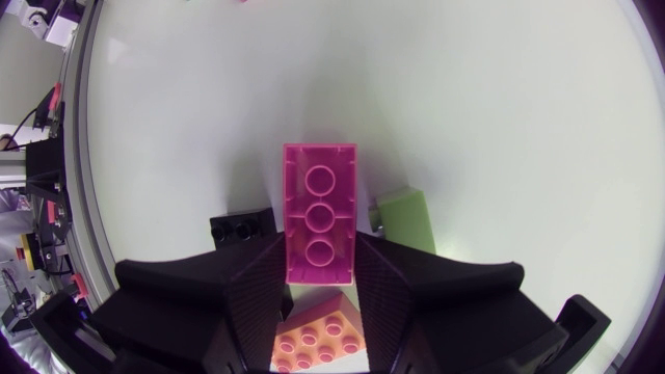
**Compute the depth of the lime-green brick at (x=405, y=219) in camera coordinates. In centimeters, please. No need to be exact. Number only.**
10

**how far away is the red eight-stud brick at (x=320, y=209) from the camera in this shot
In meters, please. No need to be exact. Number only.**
0.10

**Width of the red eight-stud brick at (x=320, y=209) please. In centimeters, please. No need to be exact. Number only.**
3

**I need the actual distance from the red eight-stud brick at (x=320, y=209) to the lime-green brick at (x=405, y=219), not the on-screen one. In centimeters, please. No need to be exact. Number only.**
4

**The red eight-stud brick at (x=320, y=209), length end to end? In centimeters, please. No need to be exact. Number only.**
6

